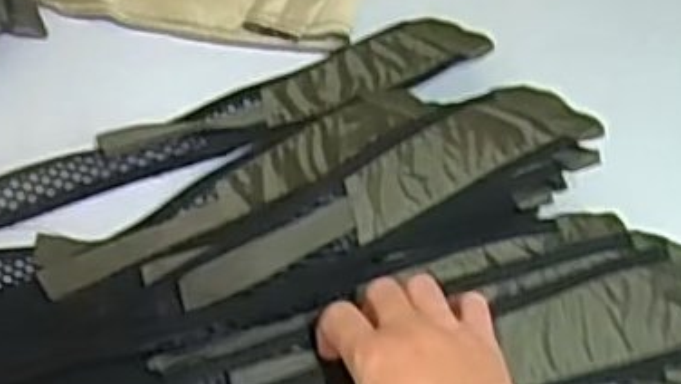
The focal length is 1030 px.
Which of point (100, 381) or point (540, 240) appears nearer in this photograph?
point (100, 381)

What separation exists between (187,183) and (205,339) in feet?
0.493

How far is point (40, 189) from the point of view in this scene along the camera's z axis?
65.8 cm

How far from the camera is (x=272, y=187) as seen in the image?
65.3 cm

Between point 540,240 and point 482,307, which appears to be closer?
point 482,307

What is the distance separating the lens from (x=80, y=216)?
25.60 inches

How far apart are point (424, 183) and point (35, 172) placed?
0.252 m

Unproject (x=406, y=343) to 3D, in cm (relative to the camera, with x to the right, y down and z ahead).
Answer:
(3.3, 7.5, 50.5)

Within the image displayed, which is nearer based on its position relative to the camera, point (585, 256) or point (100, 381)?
point (100, 381)

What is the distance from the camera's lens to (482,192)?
2.146 ft

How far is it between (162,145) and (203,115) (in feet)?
0.144

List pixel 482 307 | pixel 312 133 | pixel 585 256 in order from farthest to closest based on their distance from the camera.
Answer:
1. pixel 312 133
2. pixel 585 256
3. pixel 482 307

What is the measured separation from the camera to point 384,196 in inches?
25.21

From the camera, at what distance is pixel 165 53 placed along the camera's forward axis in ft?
2.557

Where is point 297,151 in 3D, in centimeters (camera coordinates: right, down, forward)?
(-2.8, -2.7, 67.7)

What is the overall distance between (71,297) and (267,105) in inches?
8.75

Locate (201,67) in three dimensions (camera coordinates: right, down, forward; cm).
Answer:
(-10.4, -9.2, 77.1)

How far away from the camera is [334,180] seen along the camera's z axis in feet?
2.117

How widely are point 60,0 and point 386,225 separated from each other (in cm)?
33.7

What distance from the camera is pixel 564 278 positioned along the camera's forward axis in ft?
1.996

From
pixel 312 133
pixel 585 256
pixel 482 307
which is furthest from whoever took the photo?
pixel 312 133

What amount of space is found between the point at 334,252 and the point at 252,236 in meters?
0.051

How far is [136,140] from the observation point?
69.5cm
